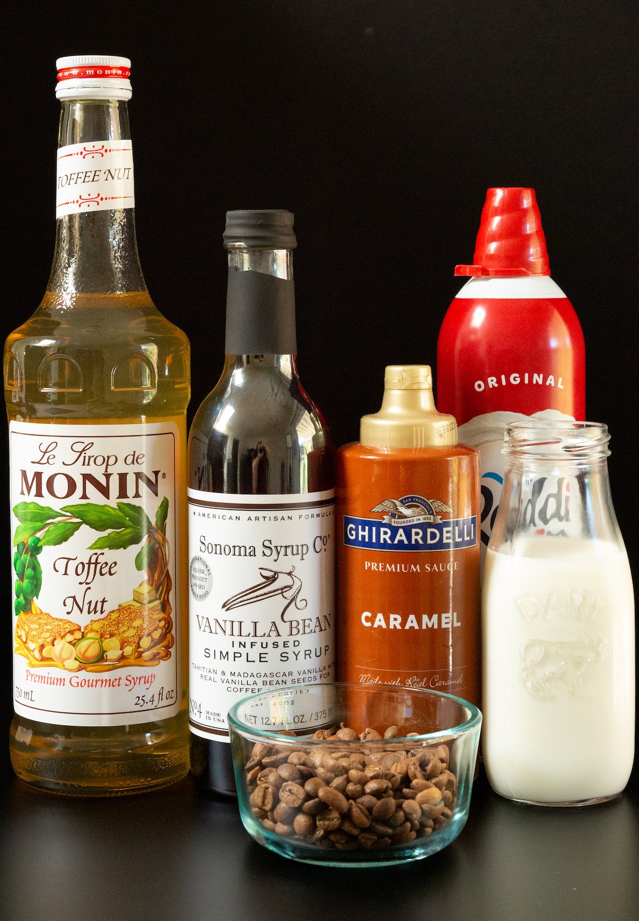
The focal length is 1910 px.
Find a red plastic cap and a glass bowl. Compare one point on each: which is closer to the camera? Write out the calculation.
Red plastic cap: pixel (509, 237), depth ≈ 86.4 cm
Glass bowl: pixel (353, 772), depth ≈ 74.0 cm
Depths: 74.0 < 86.4
Closer: glass bowl
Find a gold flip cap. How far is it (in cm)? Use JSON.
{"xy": [408, 413], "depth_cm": 80.9}
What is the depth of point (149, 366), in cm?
82.6
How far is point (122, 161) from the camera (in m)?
0.818
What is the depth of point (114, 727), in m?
0.830
